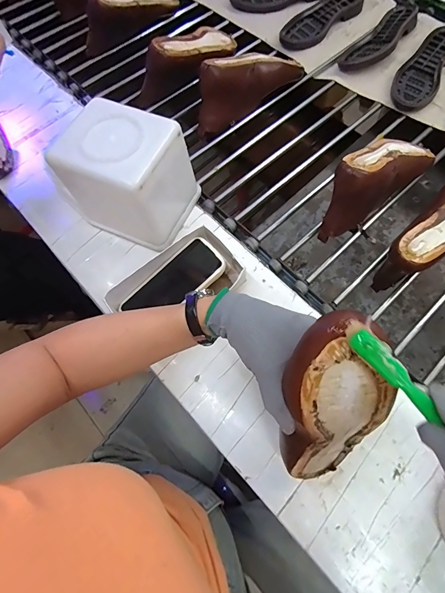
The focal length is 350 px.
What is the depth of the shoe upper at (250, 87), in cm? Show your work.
Endpoints: (199, 132), (299, 63)
Actual span ≈ 25.4 cm
Span in the image = sqrt((299 - 199)^2 + (132 - 63)^2) = 121 px
Distance from the camera = focal length * actual span / span in the image = 350 * 25.4 / 121 = 73.5 cm
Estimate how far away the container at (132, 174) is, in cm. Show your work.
Endpoints: (53, 141), (197, 199)
Actual span ≈ 23.8 cm
Span in the image = sqrt((197 - 53)^2 + (199 - 141)^2) = 155 px
Distance from the camera = focal length * actual span / span in the image = 350 * 23.8 / 155 = 53.7 cm
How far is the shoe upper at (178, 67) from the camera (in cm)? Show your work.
Endpoints: (132, 104), (234, 40)
Actual span ≈ 26.1 cm
Span in the image = sqrt((234 - 132)^2 + (104 - 40)^2) = 120 px
Distance from the camera = focal length * actual span / span in the image = 350 * 26.1 / 120 = 76.1 cm
